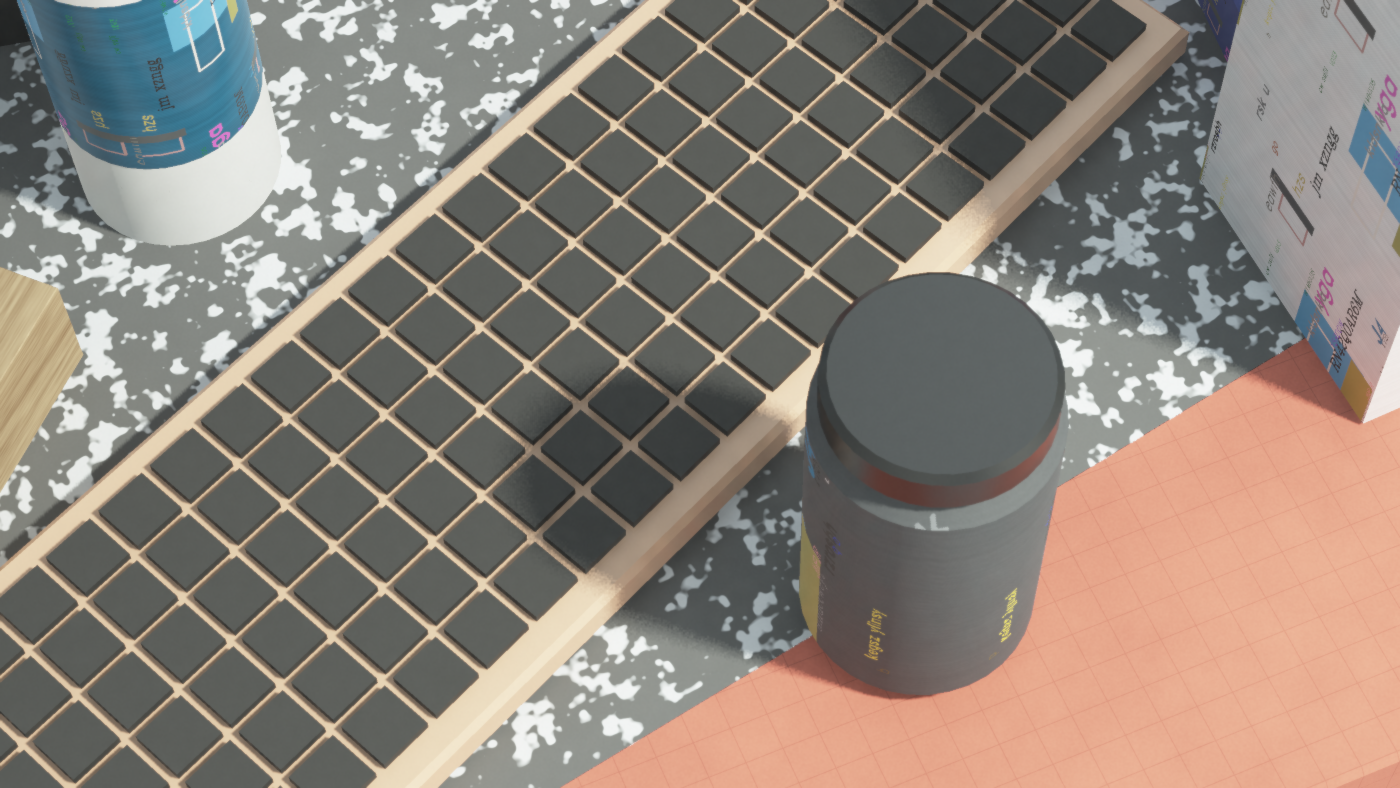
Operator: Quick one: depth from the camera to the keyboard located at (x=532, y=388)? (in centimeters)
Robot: ~82.1 cm
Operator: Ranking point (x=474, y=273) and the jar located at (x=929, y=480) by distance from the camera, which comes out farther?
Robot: Point (x=474, y=273)
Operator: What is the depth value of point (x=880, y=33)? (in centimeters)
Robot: ~88.4 cm
